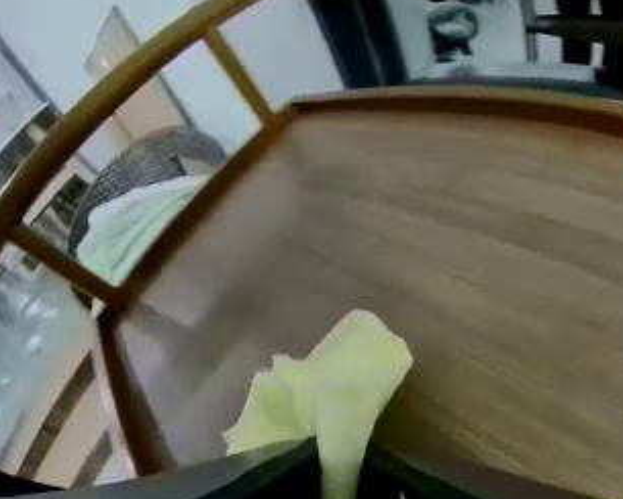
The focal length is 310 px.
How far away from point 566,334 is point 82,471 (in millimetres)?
1557

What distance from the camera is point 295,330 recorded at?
144 mm

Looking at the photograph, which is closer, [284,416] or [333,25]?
[284,416]

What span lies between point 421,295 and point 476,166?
0.08m

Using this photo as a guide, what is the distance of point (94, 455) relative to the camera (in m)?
0.94

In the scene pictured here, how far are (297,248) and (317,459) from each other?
0.12 metres

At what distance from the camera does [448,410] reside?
8.9 cm

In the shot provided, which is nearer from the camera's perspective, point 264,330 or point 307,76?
point 264,330

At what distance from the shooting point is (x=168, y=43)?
0.22m

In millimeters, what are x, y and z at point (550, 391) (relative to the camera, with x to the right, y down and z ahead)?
(76, 44, 75)

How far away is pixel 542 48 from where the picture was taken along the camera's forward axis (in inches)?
33.27

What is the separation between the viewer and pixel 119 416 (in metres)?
0.15

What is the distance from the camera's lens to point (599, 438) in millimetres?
59

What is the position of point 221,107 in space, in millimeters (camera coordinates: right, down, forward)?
(-205, -324, 677)

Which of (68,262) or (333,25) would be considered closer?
(68,262)

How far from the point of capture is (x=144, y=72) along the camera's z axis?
0.22 metres

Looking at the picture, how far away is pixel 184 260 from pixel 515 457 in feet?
0.79

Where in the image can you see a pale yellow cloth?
[329,385]
